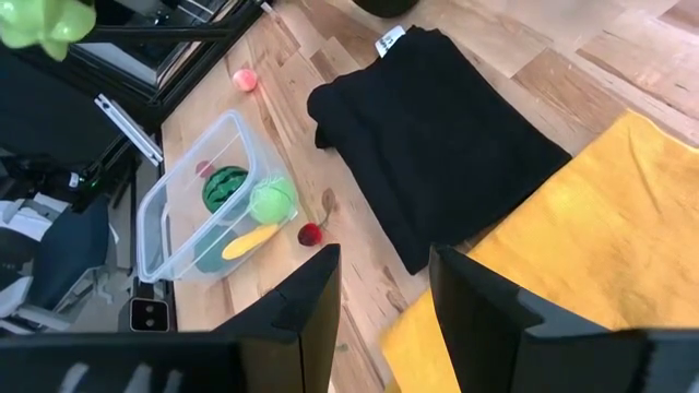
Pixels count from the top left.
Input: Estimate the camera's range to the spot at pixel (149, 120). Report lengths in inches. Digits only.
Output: 26.7
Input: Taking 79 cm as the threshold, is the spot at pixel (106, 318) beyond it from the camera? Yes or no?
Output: Yes.
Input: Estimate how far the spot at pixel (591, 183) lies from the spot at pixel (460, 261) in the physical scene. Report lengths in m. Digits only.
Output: 0.186
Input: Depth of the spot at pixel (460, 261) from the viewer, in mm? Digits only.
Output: 89
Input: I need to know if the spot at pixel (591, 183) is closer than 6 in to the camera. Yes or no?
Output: No.
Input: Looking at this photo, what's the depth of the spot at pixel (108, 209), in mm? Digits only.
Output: 1738
